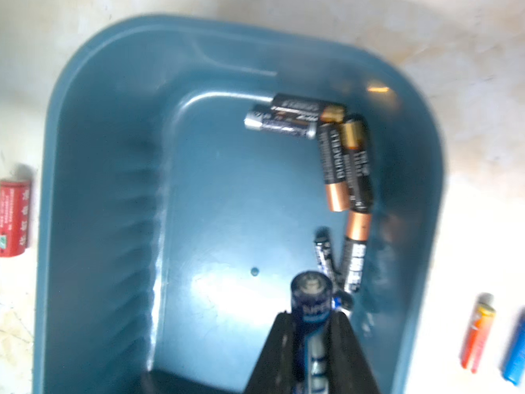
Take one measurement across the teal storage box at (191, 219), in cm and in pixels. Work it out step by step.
Actual size ≈ 16.5 cm
Edge pixels: (40, 214), (435, 229)
Size in the image = √((435 - 40)² + (229 - 214)²) = 395 px
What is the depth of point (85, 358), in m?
0.137
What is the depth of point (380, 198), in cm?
16.6
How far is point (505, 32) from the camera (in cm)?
16.2
